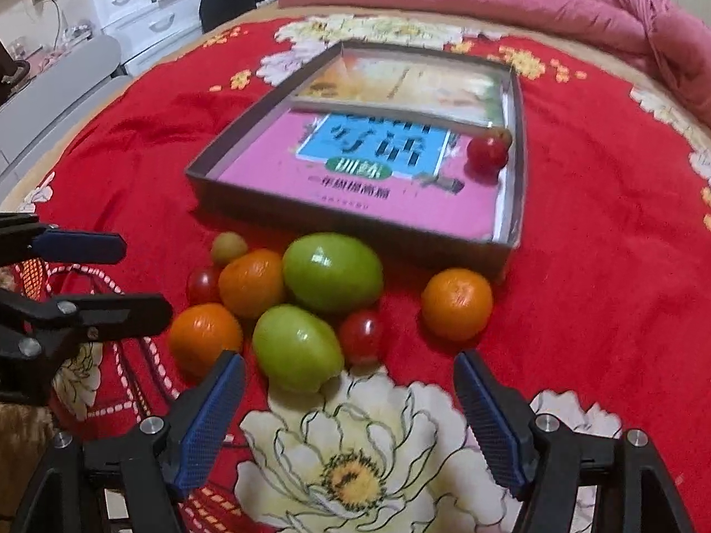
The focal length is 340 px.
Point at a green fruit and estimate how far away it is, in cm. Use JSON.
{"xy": [297, 348], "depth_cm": 15.2}
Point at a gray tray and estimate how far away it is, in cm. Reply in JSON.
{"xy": [356, 222], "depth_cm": 18.5}
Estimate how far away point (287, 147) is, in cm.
27.6
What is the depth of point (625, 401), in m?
0.129
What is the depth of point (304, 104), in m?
0.308
